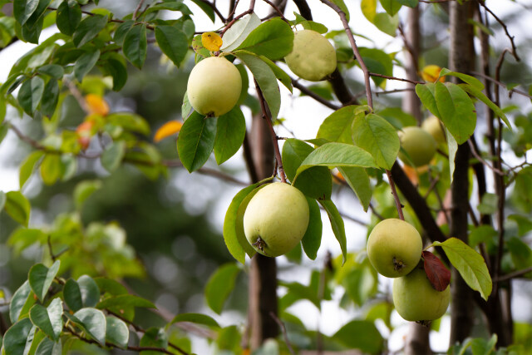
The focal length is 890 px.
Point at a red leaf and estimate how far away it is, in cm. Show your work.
Position in the image: (436, 271)
Opposite edges: (426, 251), (445, 288)
Apparent size = sqrt((445 - 426)**2 + (288 - 251)**2) = 42 px
True size ~ 3.8 cm
Distance = focal length * true size / apparent size = 890 * 3.8 / 42 = 80.5 cm
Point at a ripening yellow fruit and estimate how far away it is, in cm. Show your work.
Position in the image: (276, 219)
Opposite edges: (262, 253), (290, 185)
Apparent size = sqrt((290 - 262)**2 + (253 - 185)**2) = 74 px
True size ~ 6.3 cm
Distance = focal length * true size / apparent size = 890 * 6.3 / 74 = 75.8 cm
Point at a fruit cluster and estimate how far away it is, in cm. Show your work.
Position in the image: (406, 270)
Opposite edges: (381, 222), (431, 320)
Apparent size = sqrt((431 - 381)**2 + (320 - 222)**2) = 110 px
True size ~ 10.0 cm
Distance = focal length * true size / apparent size = 890 * 10.0 / 110 = 80.9 cm
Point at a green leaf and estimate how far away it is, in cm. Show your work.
Position in the image: (337, 157)
Opposite edges: (301, 163), (370, 155)
Apparent size = sqrt((370 - 301)**2 + (163 - 155)**2) = 69 px
True size ~ 5.8 cm
Distance = focal length * true size / apparent size = 890 * 5.8 / 69 = 74.8 cm
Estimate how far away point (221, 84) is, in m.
0.77
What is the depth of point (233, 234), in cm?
84.6
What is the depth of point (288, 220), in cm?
75.4
